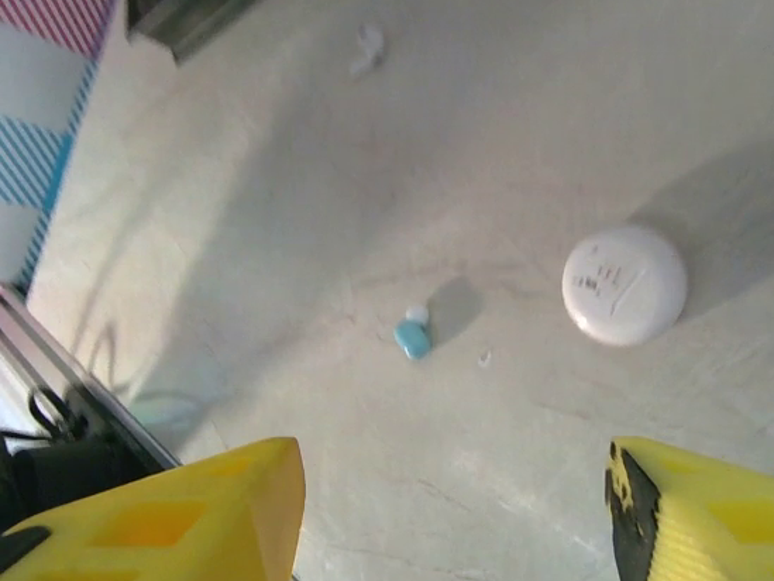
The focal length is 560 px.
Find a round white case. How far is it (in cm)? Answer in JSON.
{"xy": [625, 284], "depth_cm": 21.7}
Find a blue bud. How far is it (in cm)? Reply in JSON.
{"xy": [412, 336], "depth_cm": 28.0}
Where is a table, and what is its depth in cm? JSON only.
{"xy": [635, 86], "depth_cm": 24.7}
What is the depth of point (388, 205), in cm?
31.6
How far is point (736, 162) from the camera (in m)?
0.220
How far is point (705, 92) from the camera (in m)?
0.231
